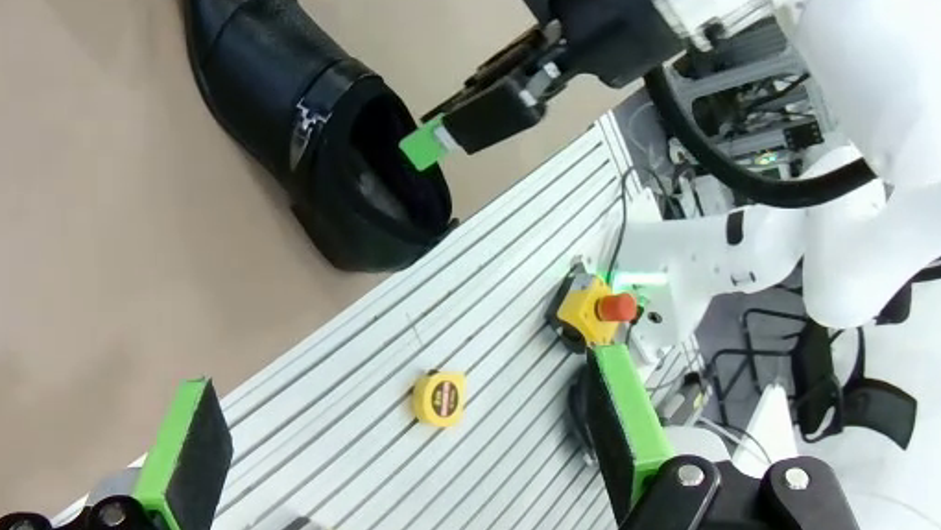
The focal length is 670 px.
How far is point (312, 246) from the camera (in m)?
0.49
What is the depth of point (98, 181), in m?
0.39
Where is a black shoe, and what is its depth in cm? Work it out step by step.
Position in the image: (286, 96)
Opposite edges: (242, 148), (355, 59)
Apparent size = sqrt((355 - 242)**2 + (148 - 59)**2) = 144 px
Physical size ~ 9.9 cm
Distance = focal length * physical size / apparent size = 670 * 9.9 / 144 = 46.1 cm
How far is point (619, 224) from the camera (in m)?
0.98
